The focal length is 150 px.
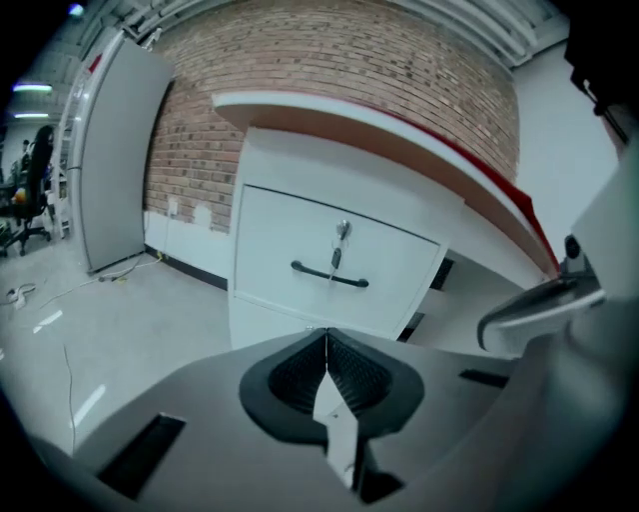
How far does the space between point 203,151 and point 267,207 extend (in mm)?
929

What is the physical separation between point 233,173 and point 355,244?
82.4cm

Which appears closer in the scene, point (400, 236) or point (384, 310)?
point (400, 236)

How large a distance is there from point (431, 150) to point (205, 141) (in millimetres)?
1083

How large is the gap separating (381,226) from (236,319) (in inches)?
12.24

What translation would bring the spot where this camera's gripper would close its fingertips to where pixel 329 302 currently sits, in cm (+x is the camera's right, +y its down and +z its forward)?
(0.5, 2.0, 12.2)

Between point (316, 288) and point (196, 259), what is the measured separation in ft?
3.26

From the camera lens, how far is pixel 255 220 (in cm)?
19.8

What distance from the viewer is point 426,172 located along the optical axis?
6.05 inches

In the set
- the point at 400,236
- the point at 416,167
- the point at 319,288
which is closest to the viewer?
the point at 416,167

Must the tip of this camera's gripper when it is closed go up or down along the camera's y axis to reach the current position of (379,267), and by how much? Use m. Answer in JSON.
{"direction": "up", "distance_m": 0.036}

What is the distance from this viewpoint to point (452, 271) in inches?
24.00

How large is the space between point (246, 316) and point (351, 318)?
0.20 metres

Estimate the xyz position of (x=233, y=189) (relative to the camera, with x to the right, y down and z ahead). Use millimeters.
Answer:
(-478, -357, 709)

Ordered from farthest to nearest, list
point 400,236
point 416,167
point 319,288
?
1. point 319,288
2. point 400,236
3. point 416,167

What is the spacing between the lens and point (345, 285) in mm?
221

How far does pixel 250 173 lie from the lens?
0.18 metres

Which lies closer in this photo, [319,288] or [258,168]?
[258,168]

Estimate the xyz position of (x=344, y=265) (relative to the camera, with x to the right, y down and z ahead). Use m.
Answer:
(0.032, 0.014, 0.211)

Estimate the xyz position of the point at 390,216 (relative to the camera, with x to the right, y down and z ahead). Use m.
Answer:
(0.090, -0.051, 0.184)

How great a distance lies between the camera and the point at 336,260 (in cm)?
20.4

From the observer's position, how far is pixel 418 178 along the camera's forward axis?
16.7cm

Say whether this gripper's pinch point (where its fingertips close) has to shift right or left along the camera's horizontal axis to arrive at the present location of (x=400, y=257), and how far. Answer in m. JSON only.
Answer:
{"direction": "right", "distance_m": 0.104}

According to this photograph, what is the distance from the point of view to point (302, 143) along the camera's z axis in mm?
164

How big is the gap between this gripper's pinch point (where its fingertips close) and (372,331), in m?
0.18

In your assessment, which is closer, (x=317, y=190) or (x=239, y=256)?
(x=317, y=190)

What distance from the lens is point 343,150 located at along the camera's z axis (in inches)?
6.46
